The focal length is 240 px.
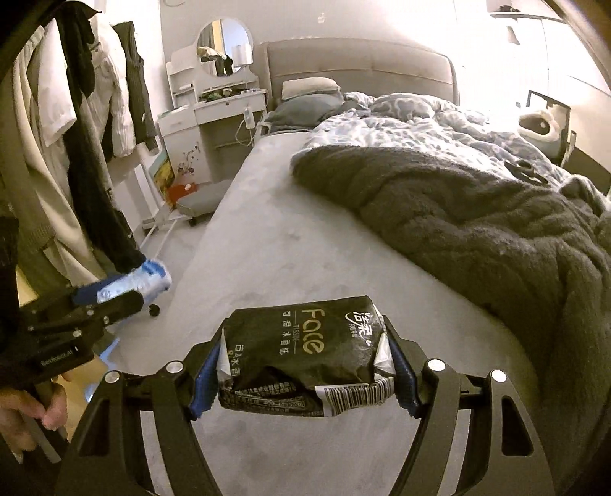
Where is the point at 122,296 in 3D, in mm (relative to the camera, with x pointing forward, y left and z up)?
(132, 135, -29)

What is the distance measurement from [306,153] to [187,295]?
0.31 metres

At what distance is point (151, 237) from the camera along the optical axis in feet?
3.91

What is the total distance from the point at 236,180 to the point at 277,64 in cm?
125.2

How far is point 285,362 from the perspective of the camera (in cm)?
8.1

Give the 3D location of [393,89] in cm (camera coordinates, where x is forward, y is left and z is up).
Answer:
(128.1, -63.4, 120.8)

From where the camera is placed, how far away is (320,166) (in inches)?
14.90

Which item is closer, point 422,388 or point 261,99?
point 422,388

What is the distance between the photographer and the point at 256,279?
293 millimetres

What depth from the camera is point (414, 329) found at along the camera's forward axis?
21.3 centimetres

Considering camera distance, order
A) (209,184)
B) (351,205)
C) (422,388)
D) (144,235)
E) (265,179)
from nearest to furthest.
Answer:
1. (422,388)
2. (351,205)
3. (265,179)
4. (144,235)
5. (209,184)

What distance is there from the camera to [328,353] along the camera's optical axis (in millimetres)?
83

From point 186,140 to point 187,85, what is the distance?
0.49 metres

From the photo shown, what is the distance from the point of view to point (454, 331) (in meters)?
0.20

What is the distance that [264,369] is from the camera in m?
0.08

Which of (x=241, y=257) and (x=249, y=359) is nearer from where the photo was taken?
(x=249, y=359)

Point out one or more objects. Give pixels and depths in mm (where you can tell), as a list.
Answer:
- grey stool (200, 202): 1242 mm
- dark fuzzy blanket (477, 221)
- rack (76, 133)
- bed (275, 236): 360 mm

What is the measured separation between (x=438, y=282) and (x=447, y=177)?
0.15 m
